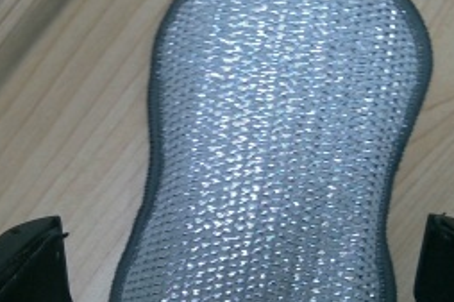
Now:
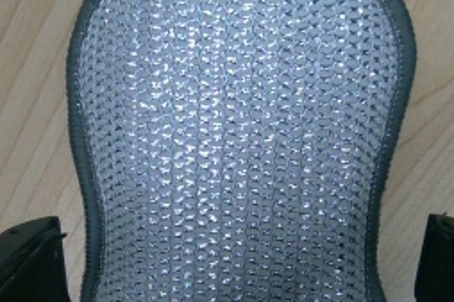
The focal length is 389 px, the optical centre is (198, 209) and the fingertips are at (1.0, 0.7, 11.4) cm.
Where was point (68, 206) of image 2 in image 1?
[131, 157]
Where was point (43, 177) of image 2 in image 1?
[114, 131]
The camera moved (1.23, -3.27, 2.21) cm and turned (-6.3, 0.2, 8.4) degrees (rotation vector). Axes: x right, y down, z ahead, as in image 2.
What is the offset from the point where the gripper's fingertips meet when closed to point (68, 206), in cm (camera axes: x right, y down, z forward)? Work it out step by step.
In image 1: (131, 157)
Lens distortion: small
Corrected for the turn = (131, 157) rotated by (6.3, -0.2, -8.4) degrees = (118, 124)
Disparity in y = 124 - 206 = -82 px
Pixels from centre = 124 - 209 = -85 px
Depth = (focal length * move down - pixels from centre * move ahead) / disparity = (389 * (-3.27) - (-85) * 2.21) / (-82) = (-1272.03 - (-187.85)) / (-82) = -1084.18 / (-82) = 13.2 cm
Right of the camera = (x - centre x) * depth / focal length = (68 - 198) * 13.2 / 389 = -4.4 cm
Down from the camera = (y - centre y) * depth / focal length = (206 - 209) * 13.2 / 389 = -0.1 cm
From the fingertips = (right, down, depth) - fingertips = (-4.4, -0.1, 13.2) - (1.0, 0.7, 11.4) = (-5.4, -0.8, 1.8) cm
Between the fingers? no
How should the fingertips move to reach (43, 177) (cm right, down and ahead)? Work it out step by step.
In image 1: (114, 131)
Lens distortion: small
Corrected for the turn = (114, 131) rotated by (6.3, -0.2, -8.4) degrees = (96, 99)
Disparity in y = 99 - 177 = -78 px
Pixels from centre = 99 - 209 = -110 px
Depth = (focal length * move down - pixels from centre * move ahead) / disparity = (389 * (-3.27) - (-110) * 2.21) / (-78) = (-1272.03 - (-243.1)) / (-78) = -1028.93 / (-78) = 13.2 cm
Right of the camera = (x - centre x) * depth / focal length = (43 - 198) * 13.2 / 389 = -5.3 cm
Down from the camera = (y - centre y) * depth / focal length = (177 - 209) * 13.2 / 389 = -1.1 cm
From the fingertips = (right, down, depth) - fingertips = (-5.3, -1.1, 13.2) - (1.0, 0.7, 11.4) = (-6.3, -1.8, 1.8) cm
Between the fingers? no
